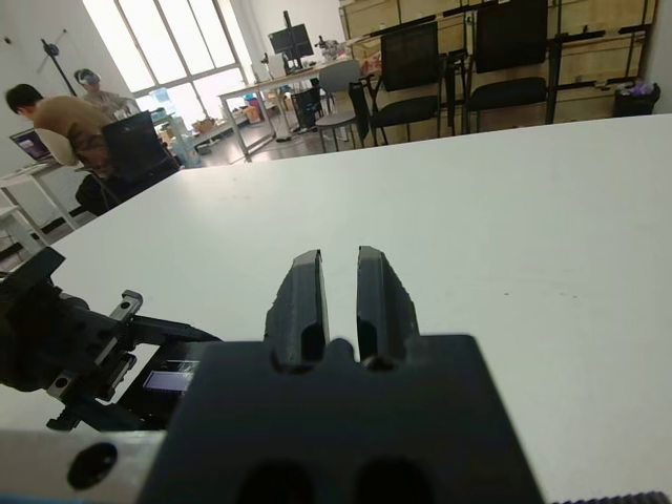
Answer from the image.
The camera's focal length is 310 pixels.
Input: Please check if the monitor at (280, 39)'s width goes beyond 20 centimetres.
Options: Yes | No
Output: Yes
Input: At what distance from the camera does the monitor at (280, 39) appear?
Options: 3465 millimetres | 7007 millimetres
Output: 3465 millimetres
